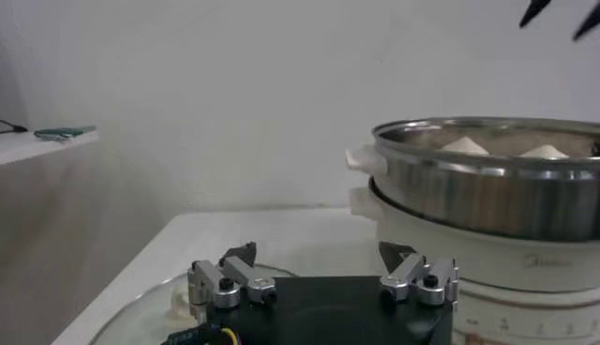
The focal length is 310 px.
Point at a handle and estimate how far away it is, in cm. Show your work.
Pixel: (366, 160)
Edge pixels: (346, 160), (385, 160)
Size in the image = 385 - 346 = 39 px
Actual size ≈ 4.7 cm
Depth = focal length × actual size / size in the image = 310 × 4.7 / 39 = 37.4 cm
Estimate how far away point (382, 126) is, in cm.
45.2
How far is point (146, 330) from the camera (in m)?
0.378
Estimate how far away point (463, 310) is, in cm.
31.1
